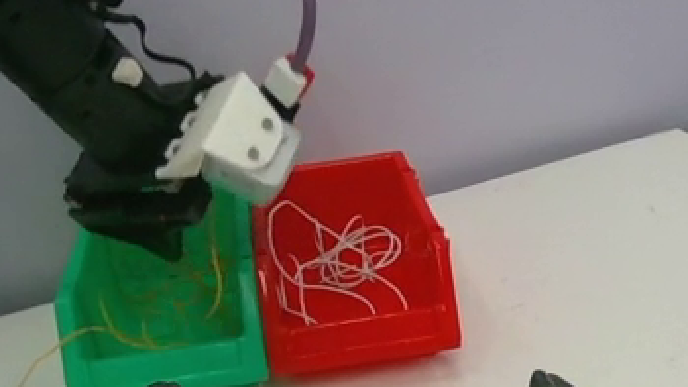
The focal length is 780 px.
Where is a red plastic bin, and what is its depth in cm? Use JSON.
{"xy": [378, 281], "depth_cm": 56.1}
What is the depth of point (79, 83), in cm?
38.1
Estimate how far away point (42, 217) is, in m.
0.594
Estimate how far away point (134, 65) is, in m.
0.394
